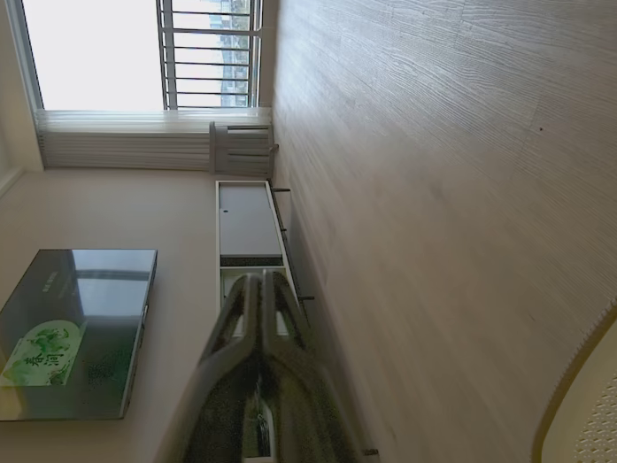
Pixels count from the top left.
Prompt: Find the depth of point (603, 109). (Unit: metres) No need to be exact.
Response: ~0.59 m

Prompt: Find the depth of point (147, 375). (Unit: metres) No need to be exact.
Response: ~1.96 m

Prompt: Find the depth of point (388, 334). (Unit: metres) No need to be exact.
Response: ~1.36 m

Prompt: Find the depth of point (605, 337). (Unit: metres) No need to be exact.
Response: ~0.41 m

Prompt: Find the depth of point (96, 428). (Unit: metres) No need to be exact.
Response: ~1.72 m

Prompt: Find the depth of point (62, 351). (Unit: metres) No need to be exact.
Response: ~1.91 m

